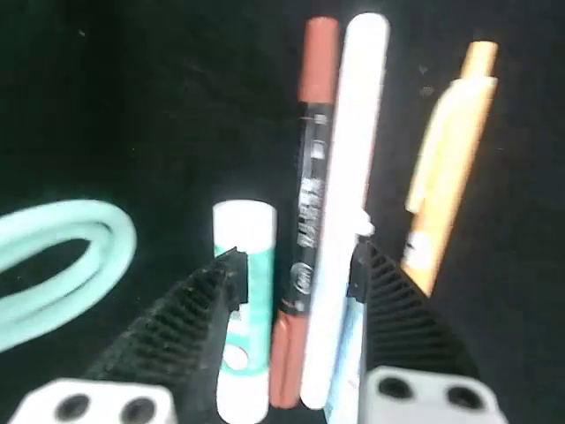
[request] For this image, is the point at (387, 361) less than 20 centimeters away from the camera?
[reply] Yes.
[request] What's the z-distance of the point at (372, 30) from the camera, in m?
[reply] 0.134 meters.
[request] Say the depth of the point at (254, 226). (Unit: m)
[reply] 0.139 meters.
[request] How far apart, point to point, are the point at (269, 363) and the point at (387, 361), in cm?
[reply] 8.5 centimeters.
